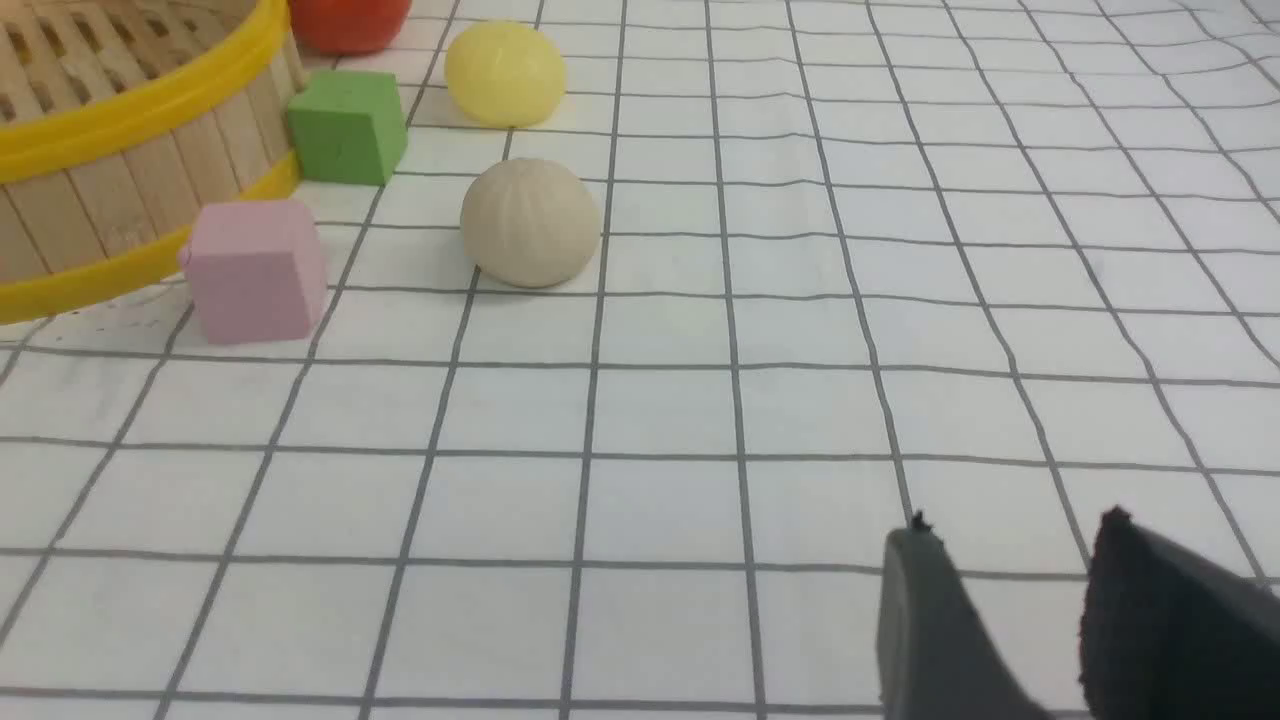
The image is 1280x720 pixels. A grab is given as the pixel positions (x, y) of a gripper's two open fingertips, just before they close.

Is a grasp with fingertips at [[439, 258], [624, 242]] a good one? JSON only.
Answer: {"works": true}

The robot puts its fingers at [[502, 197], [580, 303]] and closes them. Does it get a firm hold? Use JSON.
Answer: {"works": true}

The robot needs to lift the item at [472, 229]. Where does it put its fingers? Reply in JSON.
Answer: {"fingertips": [[452, 276], [608, 218]]}

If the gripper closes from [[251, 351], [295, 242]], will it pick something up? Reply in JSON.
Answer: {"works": true}

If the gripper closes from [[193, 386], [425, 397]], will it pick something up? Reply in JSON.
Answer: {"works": false, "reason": "misses"}

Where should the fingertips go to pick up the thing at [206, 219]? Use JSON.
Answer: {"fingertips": [[183, 297], [355, 289]]}

